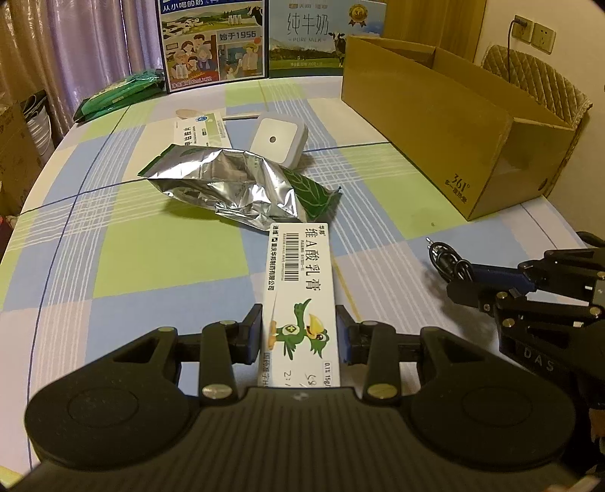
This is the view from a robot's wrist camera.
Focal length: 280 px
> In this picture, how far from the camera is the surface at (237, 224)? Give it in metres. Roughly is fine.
0.26 m
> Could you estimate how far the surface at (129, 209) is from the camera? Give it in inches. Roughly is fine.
11 in
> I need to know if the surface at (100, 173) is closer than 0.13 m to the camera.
no
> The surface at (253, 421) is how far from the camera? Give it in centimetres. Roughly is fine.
5 cm
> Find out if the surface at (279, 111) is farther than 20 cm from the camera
yes
